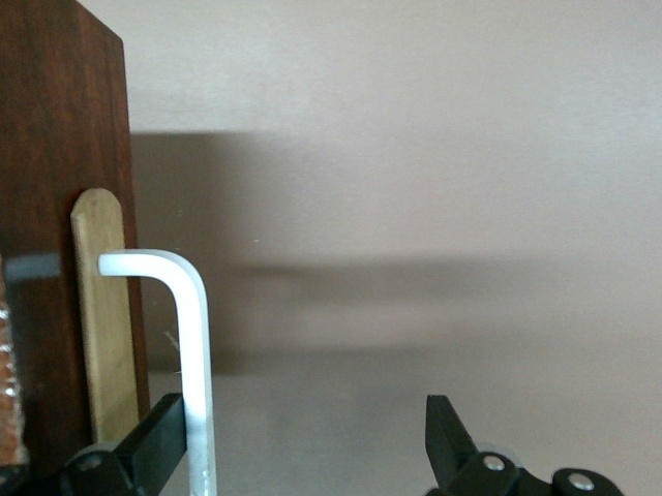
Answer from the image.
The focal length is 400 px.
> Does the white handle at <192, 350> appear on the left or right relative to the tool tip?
left
